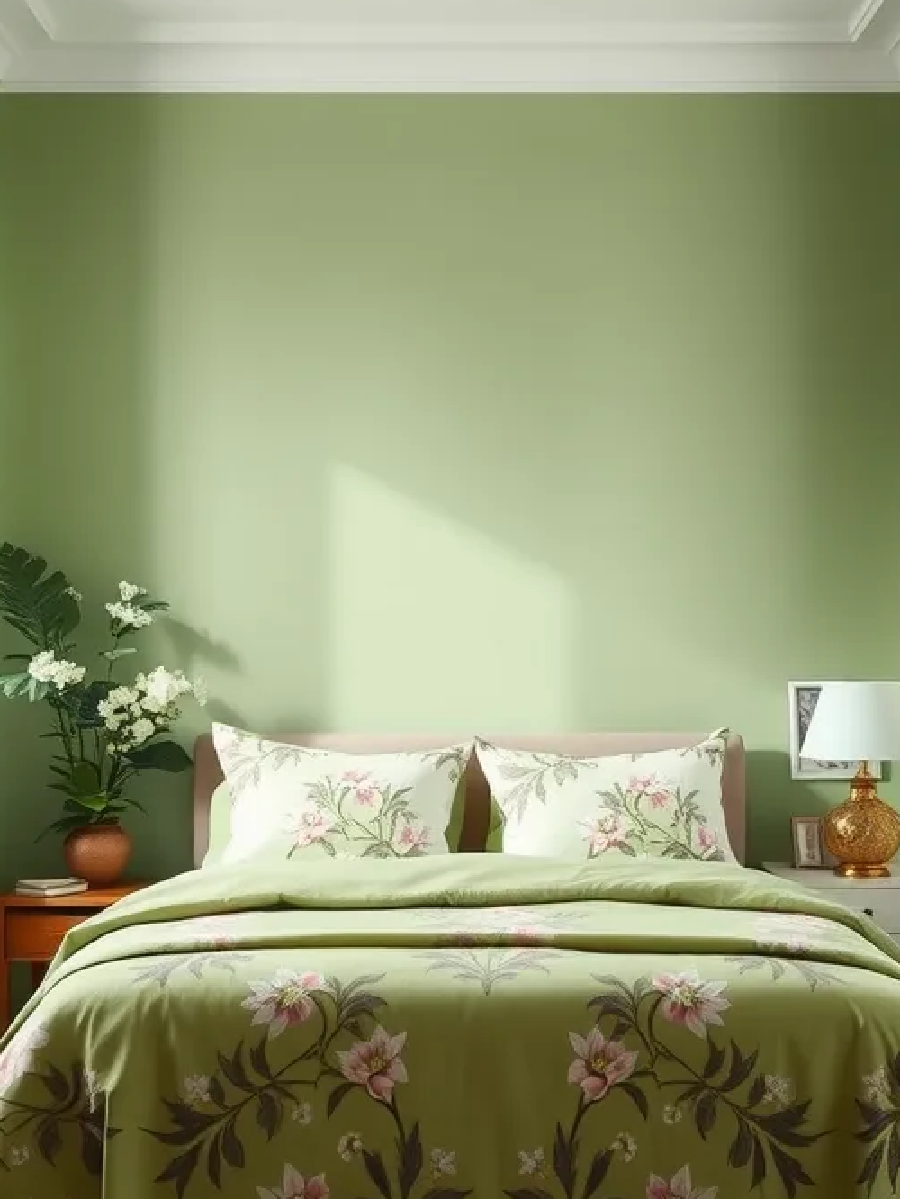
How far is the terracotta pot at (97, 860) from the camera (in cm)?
479.7
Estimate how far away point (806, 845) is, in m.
4.949
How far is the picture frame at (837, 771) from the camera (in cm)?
506.2
